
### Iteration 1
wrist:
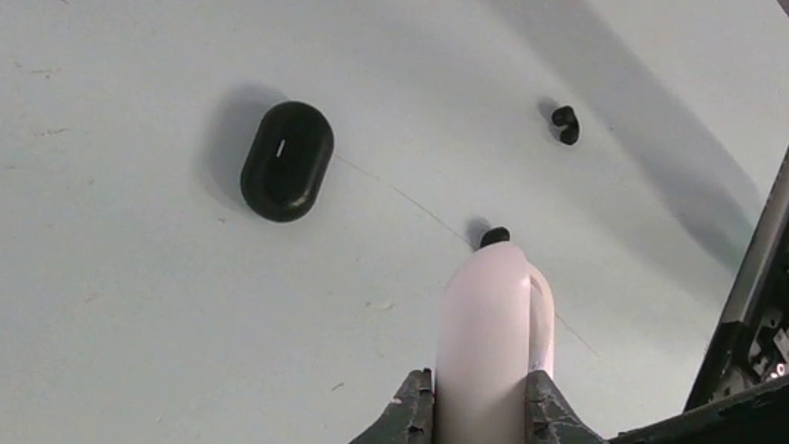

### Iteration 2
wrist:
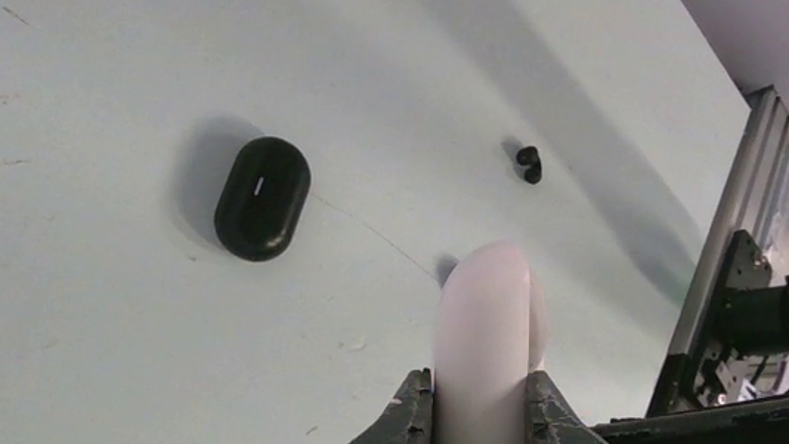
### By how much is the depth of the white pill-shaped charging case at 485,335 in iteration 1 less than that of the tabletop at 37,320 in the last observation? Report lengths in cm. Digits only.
13.5

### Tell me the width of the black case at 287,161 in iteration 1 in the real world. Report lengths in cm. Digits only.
3.9

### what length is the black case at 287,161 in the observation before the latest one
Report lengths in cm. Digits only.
6.5

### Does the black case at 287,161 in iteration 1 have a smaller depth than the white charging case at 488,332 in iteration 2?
nope

